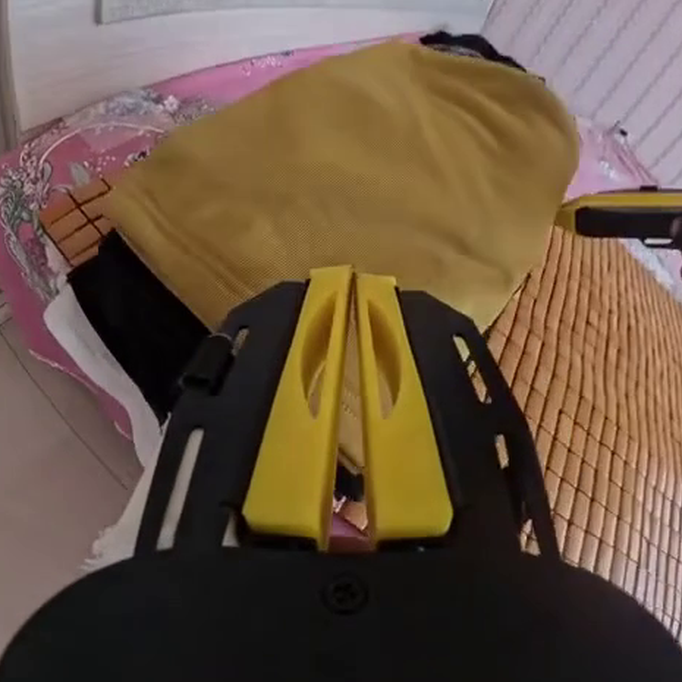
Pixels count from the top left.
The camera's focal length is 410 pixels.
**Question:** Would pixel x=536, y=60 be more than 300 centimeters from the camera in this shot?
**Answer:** No.

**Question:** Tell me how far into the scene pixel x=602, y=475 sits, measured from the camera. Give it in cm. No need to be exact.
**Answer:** From where the picture was taken, pixel x=602, y=475 is about 40 centimeters away.

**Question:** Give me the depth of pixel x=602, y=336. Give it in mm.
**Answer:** The z-distance from the camera to pixel x=602, y=336 is 550 millimeters.

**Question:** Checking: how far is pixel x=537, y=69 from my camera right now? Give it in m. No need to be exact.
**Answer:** Pixel x=537, y=69 is at a depth of 1.46 meters.

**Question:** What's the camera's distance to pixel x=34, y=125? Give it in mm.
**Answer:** Pixel x=34, y=125 is at a depth of 364 millimeters.

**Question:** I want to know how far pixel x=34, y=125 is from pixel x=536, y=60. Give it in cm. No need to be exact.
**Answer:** The real-world distance between pixel x=34, y=125 and pixel x=536, y=60 is approximately 193 centimeters.

